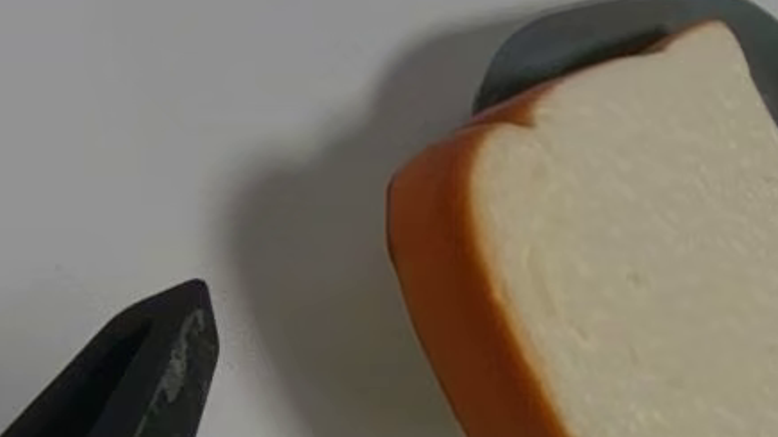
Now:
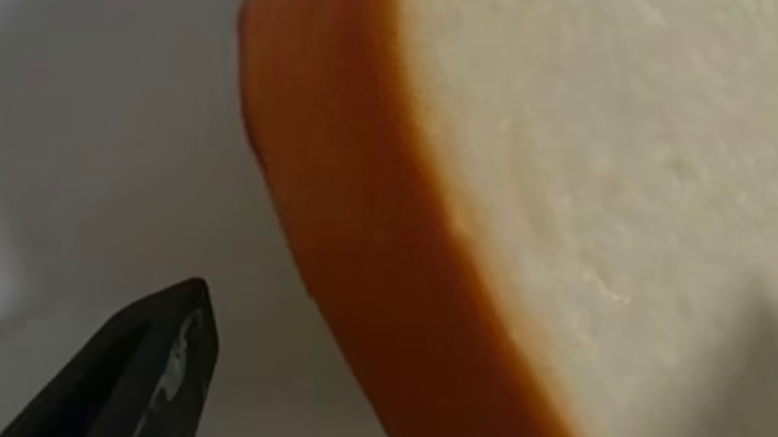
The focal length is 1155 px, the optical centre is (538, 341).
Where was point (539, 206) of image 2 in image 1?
[544, 292]
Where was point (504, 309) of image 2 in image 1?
[520, 343]
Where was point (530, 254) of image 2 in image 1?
[537, 317]
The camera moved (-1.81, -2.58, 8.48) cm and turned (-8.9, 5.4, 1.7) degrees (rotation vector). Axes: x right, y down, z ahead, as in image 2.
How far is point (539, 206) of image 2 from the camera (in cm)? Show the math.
Match in image 1: (544, 292)
Lens distortion: small
With the camera's turn undone = (544, 292) rotated by (8.9, -5.4, -1.7) degrees = (430, 110)
Shift in x = 430 - 539 = -109 px
Pixels from centre = 430 - 538 = -108 px
Depth = (focal length * move right - pixels from centre * move ahead) / shift = (1155 * (-1.81) - (-108) * 8.48) / (-109) = (-2090.55 - (-915.84)) / (-109) = -1174.71 / (-109) = 10.8 cm
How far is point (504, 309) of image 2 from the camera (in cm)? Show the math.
Match in image 1: (520, 343)
Lens distortion: small
With the camera's turn undone = (520, 343) rotated by (8.9, -5.4, -1.7) degrees = (407, 164)
Shift in y = 164 - 309 = -145 px
Pixels from centre = 164 - 341 = -177 px
Depth = (focal length * move down - pixels from centre * move ahead) / shift = (1155 * (-2.58) - (-177) * 8.48) / (-145) = (-2979.9 - (-1500.96)) / (-145) = -1478.94 / (-145) = 10.2 cm
